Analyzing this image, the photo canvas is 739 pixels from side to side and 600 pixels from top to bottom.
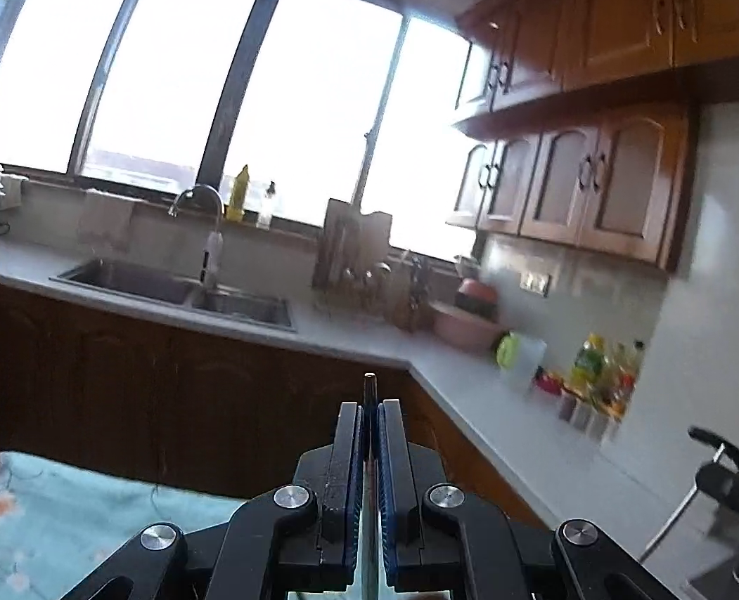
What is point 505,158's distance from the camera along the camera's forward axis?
156.7 cm

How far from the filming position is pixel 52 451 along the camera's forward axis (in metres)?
1.039

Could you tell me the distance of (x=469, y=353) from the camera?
63.89 inches

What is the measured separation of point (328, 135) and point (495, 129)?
0.735 meters

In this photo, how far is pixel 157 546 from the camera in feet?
0.202

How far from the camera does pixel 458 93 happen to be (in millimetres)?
1776

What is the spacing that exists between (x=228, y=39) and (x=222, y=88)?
0.258 metres

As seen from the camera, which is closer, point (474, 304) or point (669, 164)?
point (669, 164)

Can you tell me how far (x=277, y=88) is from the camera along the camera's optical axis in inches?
69.04

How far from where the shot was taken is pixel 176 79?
1.620 m

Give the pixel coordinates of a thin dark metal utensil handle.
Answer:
(370, 390)

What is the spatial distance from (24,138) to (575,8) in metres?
2.255

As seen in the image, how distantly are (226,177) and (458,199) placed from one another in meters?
1.027

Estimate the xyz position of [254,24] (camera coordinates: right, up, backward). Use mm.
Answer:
(-520, 1262, -1648)

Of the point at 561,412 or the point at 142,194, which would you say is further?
the point at 142,194

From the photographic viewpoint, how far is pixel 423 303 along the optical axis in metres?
1.736

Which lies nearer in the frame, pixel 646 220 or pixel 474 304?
pixel 646 220

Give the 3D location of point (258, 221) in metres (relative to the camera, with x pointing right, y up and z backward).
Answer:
(-0.450, 0.318, -1.705)
